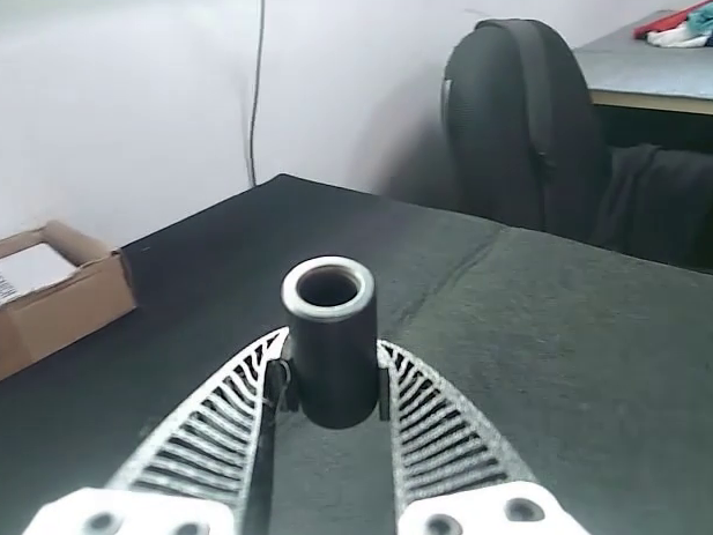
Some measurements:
Q: Estimate how far from the lens pixel (448, 414) is. In cm, please. Digits only.
A: 10.2
Q: Estimate how far from the lens the dark sleeve @ (327, 327) is. In cm, please. Digits only.
A: 10.5
Q: Estimate how far from the lens pixel (250, 59) is. In cm, please. Digits only.
A: 55.3
Q: Estimate how far from the lens pixel (303, 336) is. In cm, please. Digits only.
A: 10.8
